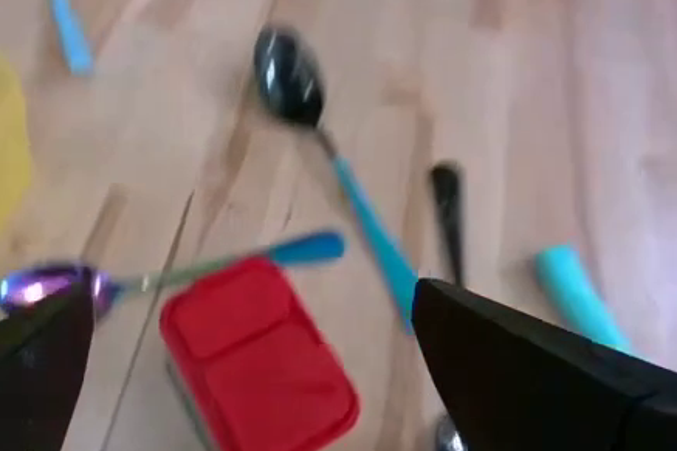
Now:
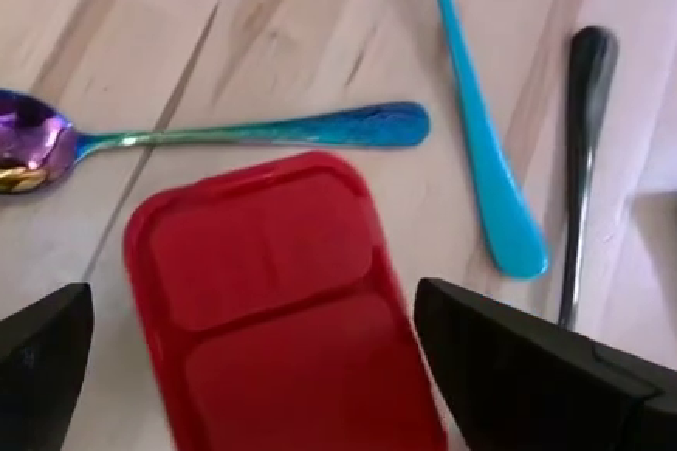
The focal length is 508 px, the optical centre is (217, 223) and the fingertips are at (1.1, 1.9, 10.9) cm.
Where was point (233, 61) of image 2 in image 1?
[206, 225]
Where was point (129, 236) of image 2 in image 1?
[159, 319]
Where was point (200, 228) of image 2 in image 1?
[195, 308]
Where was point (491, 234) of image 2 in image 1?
[401, 302]
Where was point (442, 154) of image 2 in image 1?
[358, 260]
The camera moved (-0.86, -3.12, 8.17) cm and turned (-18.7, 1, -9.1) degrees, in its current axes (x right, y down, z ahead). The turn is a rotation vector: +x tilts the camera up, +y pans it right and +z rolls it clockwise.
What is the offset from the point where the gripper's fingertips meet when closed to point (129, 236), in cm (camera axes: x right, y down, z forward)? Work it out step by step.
In image 1: (159, 319)
Lens distortion: small
Without the rotation = (159, 319) rotated by (18.7, -1, 9.1) degrees = (149, 141)
Disparity in y = 141 - 236 = -95 px
Pixels from centre = 141 - 223 = -82 px
Depth = (focal length · move down - pixels from centre · move ahead) / disparity = (508 · (-3.12) - (-82) · 8.17) / (-95) = (-1584.96 - (-669.94)) / (-95) = -915.02 / (-95) = 9.6 cm
Right of the camera = (x - centre x) · depth / focal length = (129 - 217) · 9.6 / 508 = -1.7 cm
Down from the camera = (y - centre y) · depth / focal length = (236 - 223) · 9.6 / 508 = 0.2 cm
Offset = (right, down, depth) - fingertips = (-1.7, 0.2, 9.6) - (1.1, 1.9, 10.9) = (-2.8, -1.7, -1.3) cm
Between the fingers? no
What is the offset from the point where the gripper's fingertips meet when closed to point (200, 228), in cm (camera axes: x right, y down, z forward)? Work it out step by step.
In image 1: (195, 308)
Lens distortion: small
Without the rotation = (195, 308) rotated by (18.7, -1, 9.1) degrees = (186, 136)
Disparity in y = 136 - 228 = -92 px
Pixels from centre = 136 - 223 = -87 px
Depth = (focal length · move down - pixels from centre · move ahead) / disparity = (508 · (-3.12) - (-87) · 8.17) / (-92) = (-1584.96 - (-710.79)) / (-92) = -874.17 / (-92) = 9.5 cm
Right of the camera = (x - centre x) · depth / focal length = (200 - 217) · 9.5 / 508 = -0.3 cm
Down from the camera = (y - centre y) · depth / focal length = (228 - 223) · 9.5 / 508 = 0.1 cm
Offset = (right, down, depth) - fingertips = (-0.3, 0.1, 9.5) - (1.1, 1.9, 10.9) = (-1.4, -1.8, -1.4) cm
Between the fingers? no
